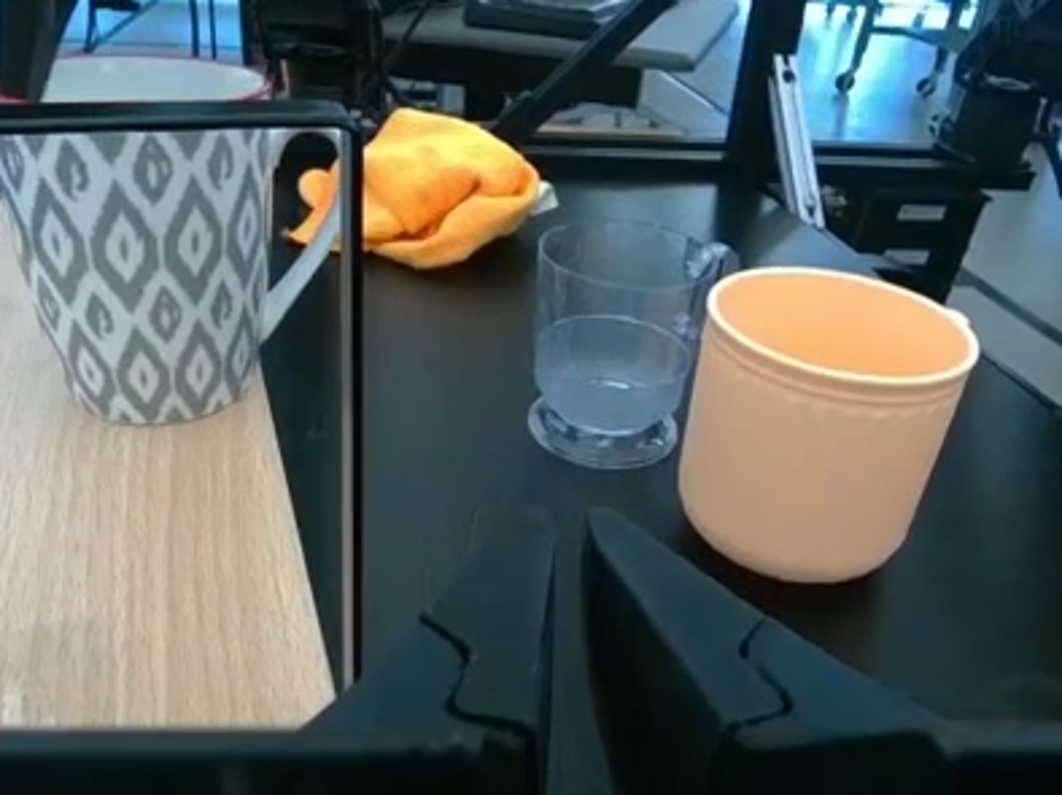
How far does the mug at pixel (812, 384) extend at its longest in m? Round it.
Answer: Roughly 0.11m.
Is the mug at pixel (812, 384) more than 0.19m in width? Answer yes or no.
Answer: No.
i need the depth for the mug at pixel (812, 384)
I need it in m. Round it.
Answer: Roughly 0.26m.
